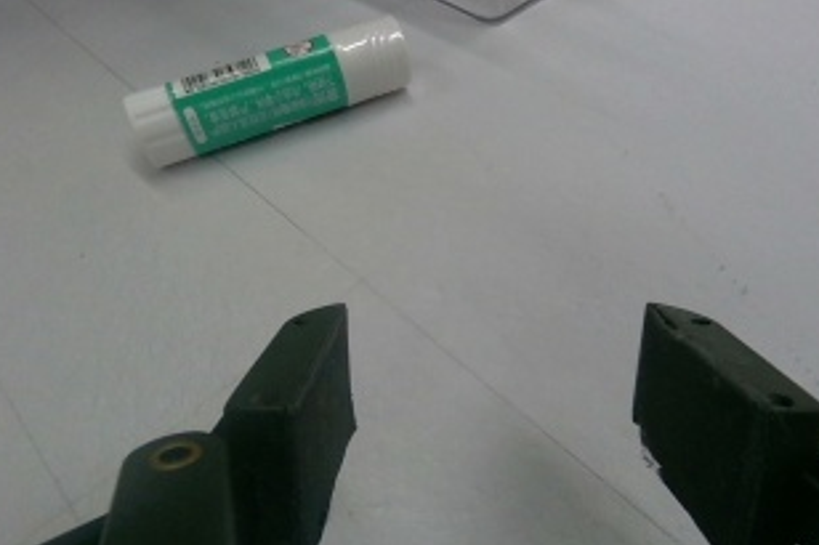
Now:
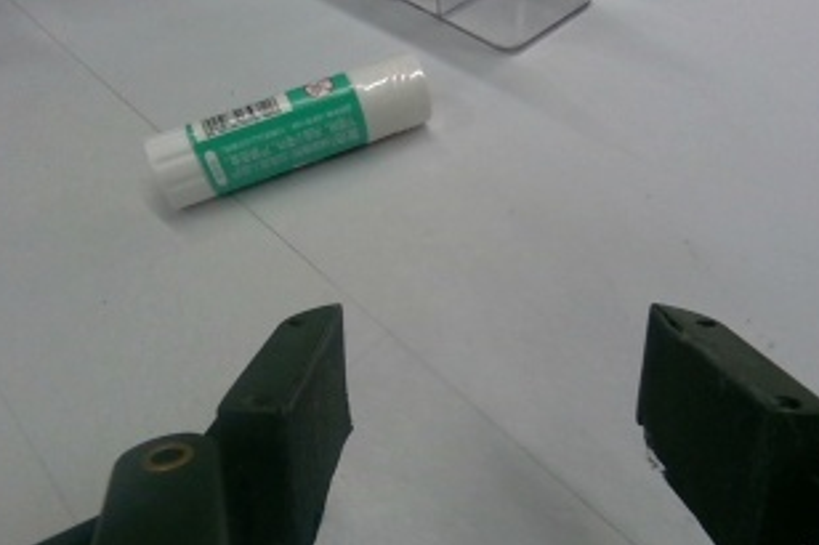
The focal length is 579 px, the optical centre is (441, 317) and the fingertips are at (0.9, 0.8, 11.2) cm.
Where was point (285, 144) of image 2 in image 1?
[264, 102]
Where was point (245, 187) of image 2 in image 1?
[226, 147]
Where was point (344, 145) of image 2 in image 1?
[324, 107]
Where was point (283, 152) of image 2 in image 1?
[262, 111]
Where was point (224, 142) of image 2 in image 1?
[203, 99]
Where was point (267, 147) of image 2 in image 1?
[246, 105]
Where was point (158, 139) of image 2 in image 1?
[136, 96]
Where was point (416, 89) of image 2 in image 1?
[395, 51]
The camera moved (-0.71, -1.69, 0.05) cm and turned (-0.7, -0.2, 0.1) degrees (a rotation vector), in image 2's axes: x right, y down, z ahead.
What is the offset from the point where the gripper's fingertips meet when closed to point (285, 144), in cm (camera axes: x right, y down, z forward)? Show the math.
Same point in image 1: (264, 102)
Lens distortion: small
Corrected for the turn = (264, 102) rotated by (0.7, 0.2, -0.1) degrees = (265, 94)
Shift in y = 94 − 144 = -50 px
Pixels from centre = 94 − 317 = -223 px
Depth = (focal length × move down − pixels from centre × move ahead) / shift = (579 × (-1.69) − (-223) × 0.05) / (-50) = (-978.51 − (-11.15)) / (-50) = -967.36 / (-50) = 19.3 cm
Right of the camera = (x − centre x) × depth / focal length = (285 − 441) × 19.3 / 579 = -5.2 cm
Down from the camera = (y − centre y) × depth / focal length = (144 − 317) × 19.3 / 579 = -5.8 cm
Offset = (right, down, depth) − fingertips = (-5.2, -5.8, 19.3) − (0.9, 0.8, 11.2) = (-6.1, -6.6, 8.1) cm
If I closed now, would that point be between the fingertips? no
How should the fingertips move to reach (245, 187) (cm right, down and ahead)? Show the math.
Same point in image 1: (226, 147)
Lens distortion: small
Corrected for the turn = (226, 147) rotated by (0.7, 0.2, -0.1) degrees = (227, 140)
Shift in y = 140 − 187 = -47 px
Pixels from centre = 140 − 317 = -177 px
Depth = (focal length × move down − pixels from centre × move ahead) / shift = (579 × (-1.69) − (-177) × 0.05) / (-47) = (-978.51 − (-8.85)) / (-47) = -969.66 / (-47) = 20.6 cm
Right of the camera = (x − centre x) × depth / focal length = (245 − 441) × 20.6 / 579 = -7.0 cm
Down from the camera = (y − centre y) × depth / focal length = (187 − 317) × 20.6 / 579 = -4.6 cm
Offset = (right, down, depth) − fingertips = (-7.0, -4.6, 20.6) − (0.9, 0.8, 11.2) = (-7.9, -5.4, 9.4) cm
If I closed now, would that point be between the fingertips? no
